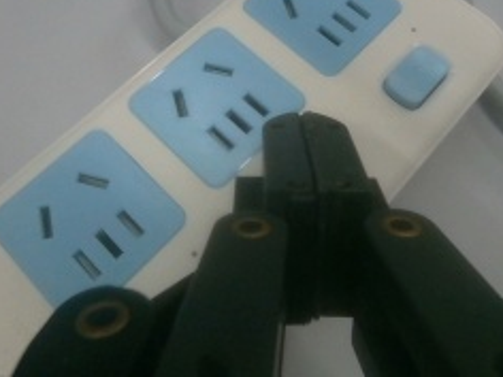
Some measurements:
Q: In a horizontally flipped copy of this photo, which side would the blue switch be on compared with the white power strip, right or left?
A: Left
Q: After mirroring the image horizontally, which of the two has the smaller x coordinate, the blue switch or the white power strip?
A: The blue switch
